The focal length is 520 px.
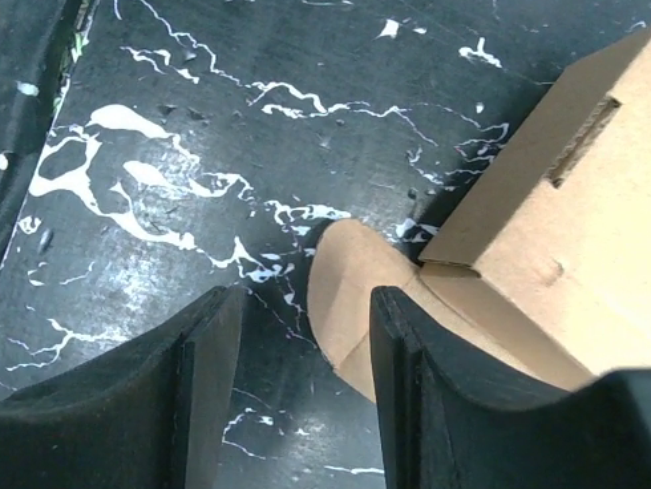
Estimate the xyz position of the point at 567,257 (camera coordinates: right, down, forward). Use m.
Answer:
(0.064, 0.003, 0.137)

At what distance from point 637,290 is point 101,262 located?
166 mm

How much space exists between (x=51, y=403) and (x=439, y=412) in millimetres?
52

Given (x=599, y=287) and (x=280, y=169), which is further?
(x=280, y=169)

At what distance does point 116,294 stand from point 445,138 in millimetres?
129

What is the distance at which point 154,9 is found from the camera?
0.584 feet

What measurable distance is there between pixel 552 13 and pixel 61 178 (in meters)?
0.185

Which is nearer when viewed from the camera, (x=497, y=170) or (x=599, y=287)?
(x=599, y=287)

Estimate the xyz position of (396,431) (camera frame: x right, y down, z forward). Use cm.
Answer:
(1.4, 3.6, 10.0)

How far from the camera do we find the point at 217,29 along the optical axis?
180 millimetres

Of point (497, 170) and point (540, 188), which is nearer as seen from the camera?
point (540, 188)

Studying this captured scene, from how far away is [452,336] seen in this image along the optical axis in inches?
3.91

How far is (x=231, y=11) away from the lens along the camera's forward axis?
18.0 centimetres

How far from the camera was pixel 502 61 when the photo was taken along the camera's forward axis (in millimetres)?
189

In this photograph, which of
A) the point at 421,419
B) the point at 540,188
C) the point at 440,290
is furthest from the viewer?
the point at 440,290

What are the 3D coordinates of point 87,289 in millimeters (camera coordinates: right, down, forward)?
(-82, 15, 180)

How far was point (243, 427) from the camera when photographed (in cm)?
18.6

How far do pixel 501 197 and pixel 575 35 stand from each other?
3.37 inches

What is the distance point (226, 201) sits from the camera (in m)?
0.183

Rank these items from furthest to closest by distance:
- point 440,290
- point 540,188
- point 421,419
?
1. point 440,290
2. point 540,188
3. point 421,419

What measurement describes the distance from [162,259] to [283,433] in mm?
75

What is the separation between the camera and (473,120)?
189 mm

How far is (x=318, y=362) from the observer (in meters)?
0.188
